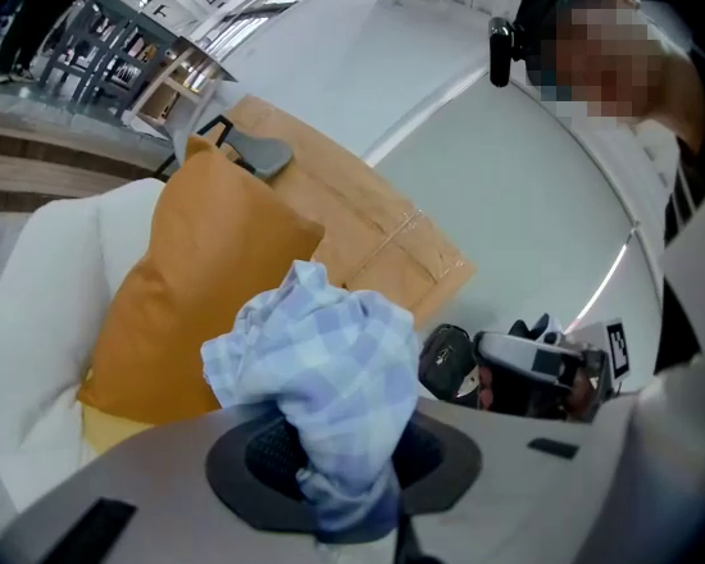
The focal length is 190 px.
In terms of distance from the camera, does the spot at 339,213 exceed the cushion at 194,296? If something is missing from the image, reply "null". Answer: Yes
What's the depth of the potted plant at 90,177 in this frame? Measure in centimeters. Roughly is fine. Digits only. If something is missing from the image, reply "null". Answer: null
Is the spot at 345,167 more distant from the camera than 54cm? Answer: Yes
